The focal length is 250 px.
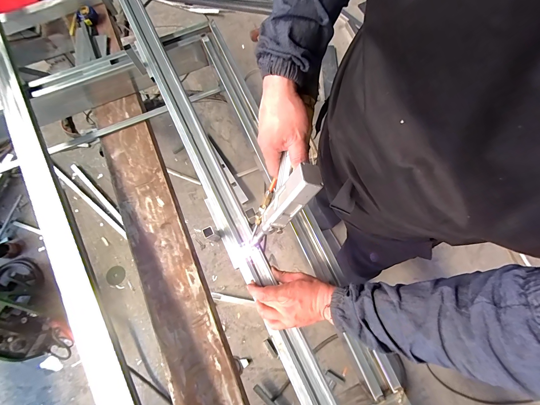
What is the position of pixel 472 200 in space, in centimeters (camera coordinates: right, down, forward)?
(17.5, -0.2, 21.6)

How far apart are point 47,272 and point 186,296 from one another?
120.6 cm

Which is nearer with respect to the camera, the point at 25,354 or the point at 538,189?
the point at 538,189

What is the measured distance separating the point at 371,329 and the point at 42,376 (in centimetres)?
155.3

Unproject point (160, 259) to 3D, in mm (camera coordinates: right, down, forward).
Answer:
(-287, 148, 657)

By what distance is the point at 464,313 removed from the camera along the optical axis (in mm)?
294

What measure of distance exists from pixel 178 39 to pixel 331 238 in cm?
105.9

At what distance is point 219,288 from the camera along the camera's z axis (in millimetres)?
1260

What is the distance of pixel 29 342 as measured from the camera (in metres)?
0.99

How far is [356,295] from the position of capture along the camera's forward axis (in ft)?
1.31

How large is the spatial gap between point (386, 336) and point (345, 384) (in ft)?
3.14

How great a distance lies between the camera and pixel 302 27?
0.33 metres

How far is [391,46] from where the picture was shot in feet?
0.74

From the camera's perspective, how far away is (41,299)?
45.73 inches

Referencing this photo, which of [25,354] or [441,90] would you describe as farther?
[25,354]

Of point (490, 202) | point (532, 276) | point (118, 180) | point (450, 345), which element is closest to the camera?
point (490, 202)

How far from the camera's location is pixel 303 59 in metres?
0.32

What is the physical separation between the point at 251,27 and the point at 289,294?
1.89m

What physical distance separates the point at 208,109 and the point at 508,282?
1.58 meters

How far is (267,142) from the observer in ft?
1.22

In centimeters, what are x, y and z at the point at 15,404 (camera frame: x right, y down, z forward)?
(-114.1, 90.1, 112.4)

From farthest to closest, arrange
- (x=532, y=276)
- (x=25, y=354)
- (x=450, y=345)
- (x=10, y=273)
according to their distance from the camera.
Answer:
1. (x=10, y=273)
2. (x=25, y=354)
3. (x=450, y=345)
4. (x=532, y=276)
